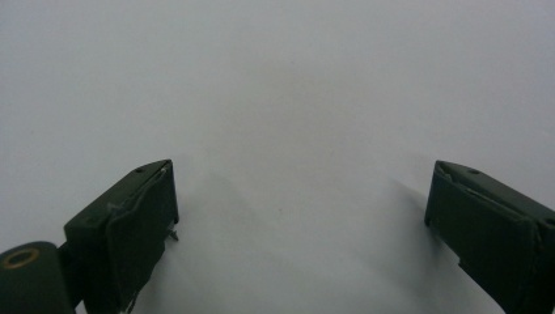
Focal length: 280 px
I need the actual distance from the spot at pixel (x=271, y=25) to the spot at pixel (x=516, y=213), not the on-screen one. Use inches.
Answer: 5.1 in.
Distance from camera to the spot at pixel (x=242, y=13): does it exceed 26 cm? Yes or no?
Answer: No.
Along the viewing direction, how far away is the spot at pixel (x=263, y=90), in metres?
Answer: 0.125 m.
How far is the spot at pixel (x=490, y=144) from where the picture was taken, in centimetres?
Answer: 11.5 cm.
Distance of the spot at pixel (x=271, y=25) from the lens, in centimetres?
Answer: 14.5 cm.
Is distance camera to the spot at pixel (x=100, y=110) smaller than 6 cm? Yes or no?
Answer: No.
